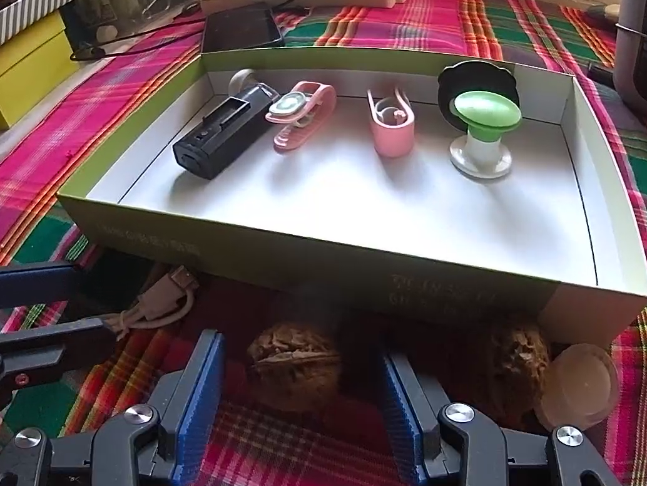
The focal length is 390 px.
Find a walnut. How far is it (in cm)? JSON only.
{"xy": [295, 369], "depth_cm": 10.6}
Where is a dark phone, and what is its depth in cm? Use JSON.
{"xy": [246, 27], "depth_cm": 33.6}
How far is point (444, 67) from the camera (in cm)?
19.1
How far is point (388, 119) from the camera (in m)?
0.19
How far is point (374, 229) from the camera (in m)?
0.16
